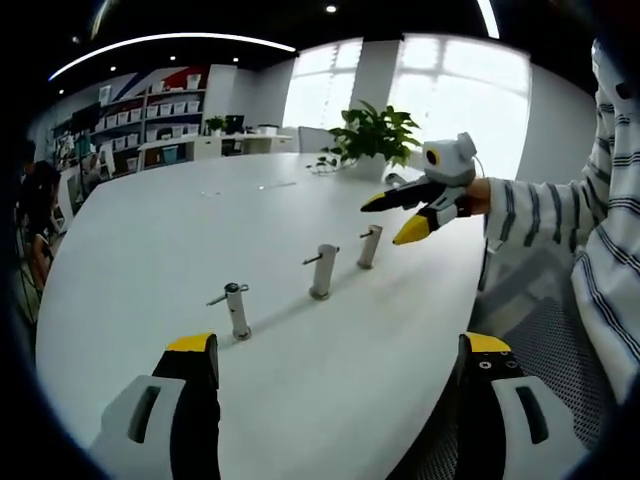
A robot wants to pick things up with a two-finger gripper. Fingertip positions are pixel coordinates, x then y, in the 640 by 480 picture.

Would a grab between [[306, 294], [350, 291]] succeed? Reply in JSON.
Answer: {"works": false, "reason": "misses"}

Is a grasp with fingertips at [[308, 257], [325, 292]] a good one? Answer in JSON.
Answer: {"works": true}

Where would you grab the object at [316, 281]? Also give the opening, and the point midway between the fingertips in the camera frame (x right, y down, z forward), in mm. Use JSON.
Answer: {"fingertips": [[301, 270], [340, 270]], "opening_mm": 46, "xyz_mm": [-14, 29, 236]}

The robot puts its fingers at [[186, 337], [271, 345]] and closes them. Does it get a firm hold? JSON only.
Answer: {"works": false, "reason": "misses"}

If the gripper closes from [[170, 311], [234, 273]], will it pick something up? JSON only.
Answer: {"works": false, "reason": "misses"}

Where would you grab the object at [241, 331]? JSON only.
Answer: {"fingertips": [[216, 307], [253, 324]]}

